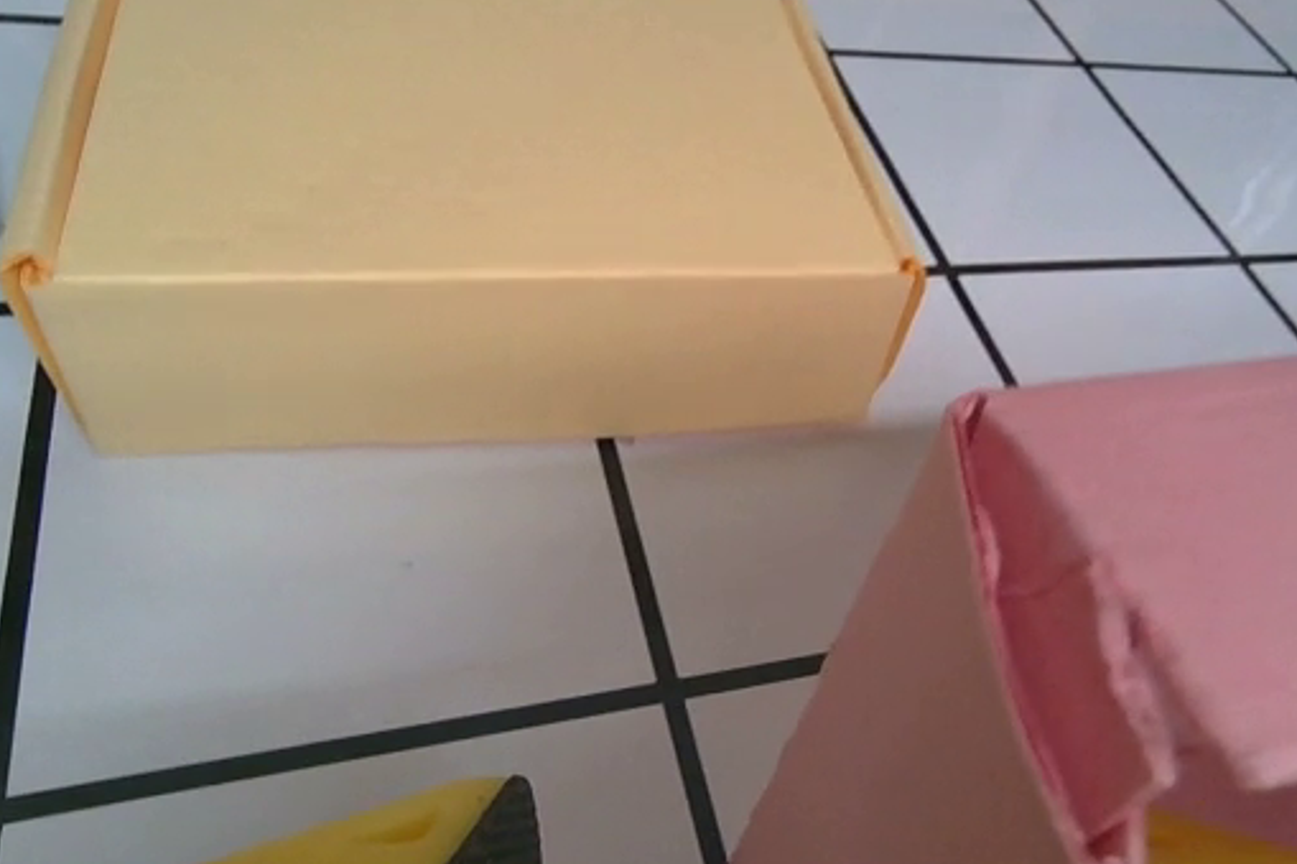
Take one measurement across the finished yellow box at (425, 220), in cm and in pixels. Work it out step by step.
True size ≈ 15.2 cm
Edges: (19, 185), (922, 265)
Size in the image = √((922 − 19)² + (265 − 185)²) = 907 px
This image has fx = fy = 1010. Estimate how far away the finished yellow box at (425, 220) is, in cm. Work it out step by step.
Depth = focal length × true size / size in the image = 1010 × 15.2 / 907 = 16.9 cm
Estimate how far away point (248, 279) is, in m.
0.156
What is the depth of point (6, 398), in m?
0.180
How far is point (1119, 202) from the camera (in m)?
0.301
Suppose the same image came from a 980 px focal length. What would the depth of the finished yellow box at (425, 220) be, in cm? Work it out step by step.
Depth = focal length × true size / size in the image = 980 × 15.2 / 907 = 16.4 cm
